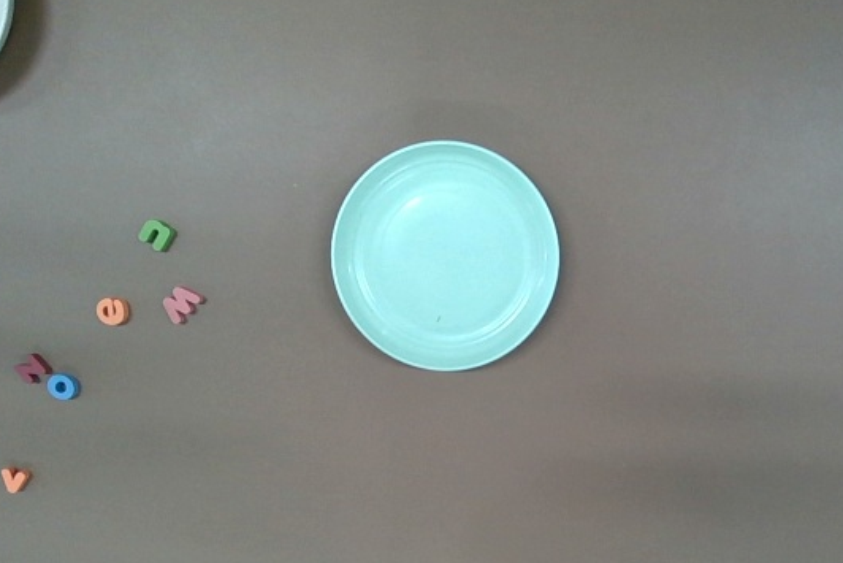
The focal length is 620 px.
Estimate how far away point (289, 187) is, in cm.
54.7
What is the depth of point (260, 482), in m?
0.608
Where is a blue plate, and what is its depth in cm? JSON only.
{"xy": [446, 256], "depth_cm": 55.5}
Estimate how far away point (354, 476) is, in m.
0.605
